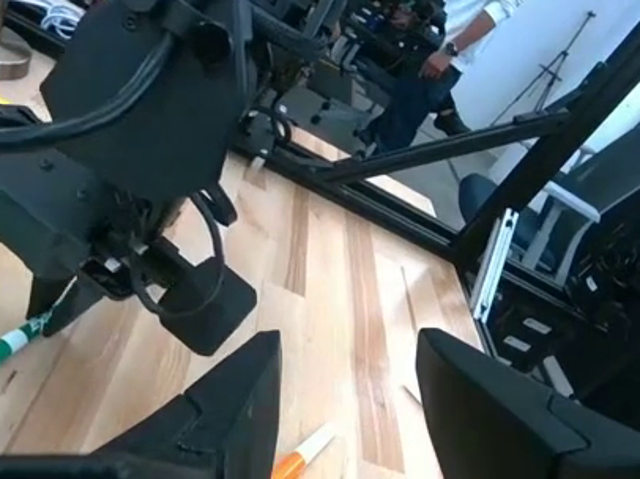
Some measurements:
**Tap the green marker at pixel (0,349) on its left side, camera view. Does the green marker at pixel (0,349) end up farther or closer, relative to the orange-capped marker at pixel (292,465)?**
closer

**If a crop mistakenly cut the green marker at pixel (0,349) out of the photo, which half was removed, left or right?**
left

